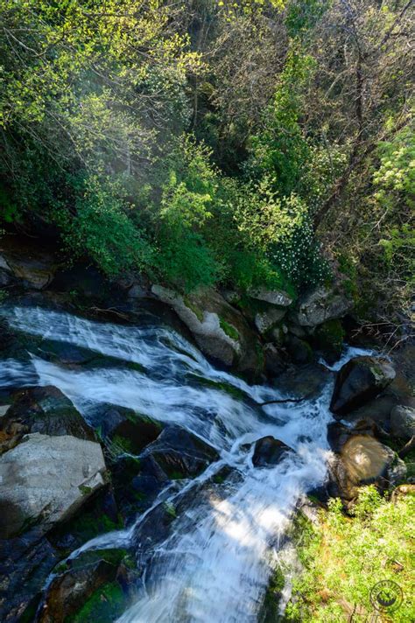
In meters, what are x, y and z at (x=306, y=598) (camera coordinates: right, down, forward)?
(1.72, 4.96, 6.20)

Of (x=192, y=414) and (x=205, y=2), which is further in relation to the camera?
(x=205, y=2)

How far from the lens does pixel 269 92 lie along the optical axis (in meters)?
15.4

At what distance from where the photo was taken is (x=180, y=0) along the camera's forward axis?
15164 mm

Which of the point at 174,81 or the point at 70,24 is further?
the point at 174,81

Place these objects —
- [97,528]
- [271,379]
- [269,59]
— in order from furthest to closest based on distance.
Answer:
1. [269,59]
2. [271,379]
3. [97,528]

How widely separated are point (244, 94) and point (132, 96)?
227 inches

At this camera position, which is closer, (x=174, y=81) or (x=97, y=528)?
(x=97, y=528)

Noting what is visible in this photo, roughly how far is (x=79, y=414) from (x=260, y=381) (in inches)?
274

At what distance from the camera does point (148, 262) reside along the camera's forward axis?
34.3 feet

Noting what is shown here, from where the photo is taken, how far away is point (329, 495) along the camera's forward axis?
9242 millimetres

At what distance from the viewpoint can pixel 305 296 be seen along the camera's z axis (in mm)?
14586

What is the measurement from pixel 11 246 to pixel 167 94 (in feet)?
24.5

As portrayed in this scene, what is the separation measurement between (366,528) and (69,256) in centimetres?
1020

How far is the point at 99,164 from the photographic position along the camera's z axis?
967cm

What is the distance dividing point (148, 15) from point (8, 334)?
9.57 meters

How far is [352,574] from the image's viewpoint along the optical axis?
5.31 meters

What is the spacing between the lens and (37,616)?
16.1 ft

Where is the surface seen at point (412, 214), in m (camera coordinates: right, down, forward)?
(7.89, -3.72, 13.79)

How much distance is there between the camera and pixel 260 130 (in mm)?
15492

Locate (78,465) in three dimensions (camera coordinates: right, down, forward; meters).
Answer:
(-2.29, 2.74, 6.37)

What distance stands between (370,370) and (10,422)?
11051 millimetres

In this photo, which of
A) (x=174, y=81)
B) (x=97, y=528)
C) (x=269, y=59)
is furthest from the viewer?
(x=269, y=59)
